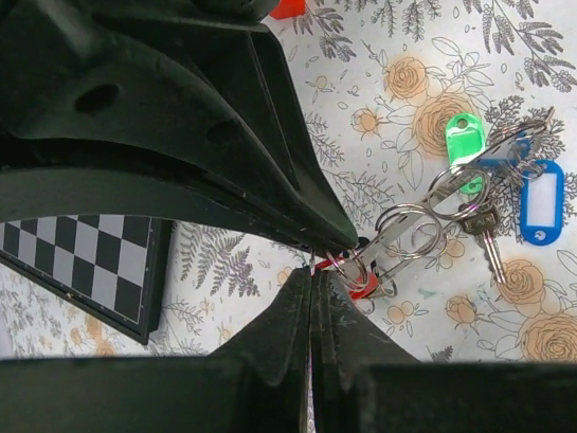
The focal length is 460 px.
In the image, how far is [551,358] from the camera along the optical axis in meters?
0.25

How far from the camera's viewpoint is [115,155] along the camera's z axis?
0.10 meters

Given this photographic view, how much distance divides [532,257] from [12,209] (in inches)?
10.05

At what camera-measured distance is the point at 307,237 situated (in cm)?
14.6

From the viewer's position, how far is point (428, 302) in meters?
0.29

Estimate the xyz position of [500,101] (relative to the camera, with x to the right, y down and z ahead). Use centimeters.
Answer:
(12.6, -6.9, 26.2)

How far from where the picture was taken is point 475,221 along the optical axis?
27.1cm

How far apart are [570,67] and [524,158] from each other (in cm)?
5.5

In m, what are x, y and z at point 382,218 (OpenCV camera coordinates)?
(0.063, 0.001, 0.299)

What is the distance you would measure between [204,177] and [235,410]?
87mm

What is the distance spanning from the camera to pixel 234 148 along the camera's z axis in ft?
0.36

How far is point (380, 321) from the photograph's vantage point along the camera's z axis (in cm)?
30.9

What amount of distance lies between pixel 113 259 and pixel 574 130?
15.40 inches

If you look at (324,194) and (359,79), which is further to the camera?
(359,79)

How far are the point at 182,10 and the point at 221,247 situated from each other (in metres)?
0.30

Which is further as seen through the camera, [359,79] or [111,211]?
[359,79]

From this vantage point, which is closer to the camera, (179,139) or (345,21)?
(179,139)

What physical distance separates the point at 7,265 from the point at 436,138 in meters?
0.51

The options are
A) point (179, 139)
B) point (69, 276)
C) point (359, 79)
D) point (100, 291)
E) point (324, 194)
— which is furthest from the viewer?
point (69, 276)

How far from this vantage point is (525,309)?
0.26 meters

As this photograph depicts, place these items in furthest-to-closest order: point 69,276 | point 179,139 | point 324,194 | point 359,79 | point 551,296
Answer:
1. point 69,276
2. point 359,79
3. point 551,296
4. point 324,194
5. point 179,139

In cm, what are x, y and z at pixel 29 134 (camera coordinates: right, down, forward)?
(-3.9, -1.2, 7.2)

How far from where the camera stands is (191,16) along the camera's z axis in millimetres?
100
